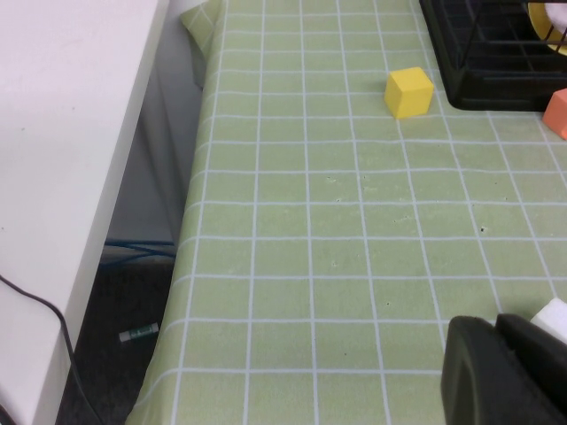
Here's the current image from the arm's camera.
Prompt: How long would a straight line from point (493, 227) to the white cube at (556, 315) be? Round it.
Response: 5 inches

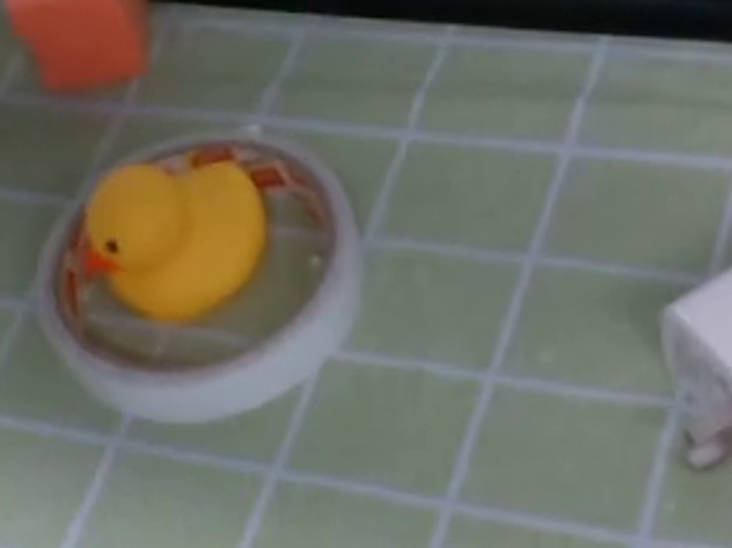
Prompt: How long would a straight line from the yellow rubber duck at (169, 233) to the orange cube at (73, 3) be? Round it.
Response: 4 inches

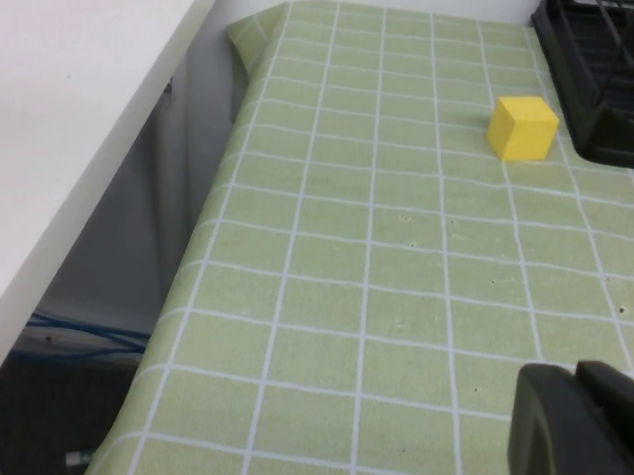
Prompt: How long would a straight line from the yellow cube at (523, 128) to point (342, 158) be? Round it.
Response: 5 inches

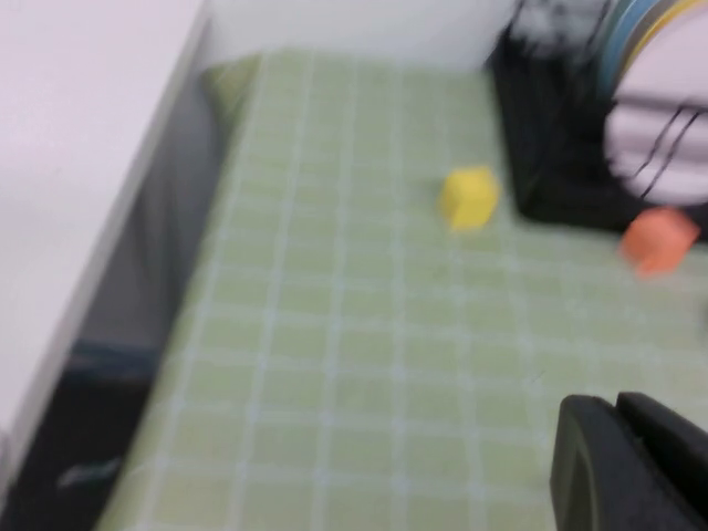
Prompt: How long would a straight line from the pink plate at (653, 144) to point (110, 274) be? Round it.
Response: 36 inches

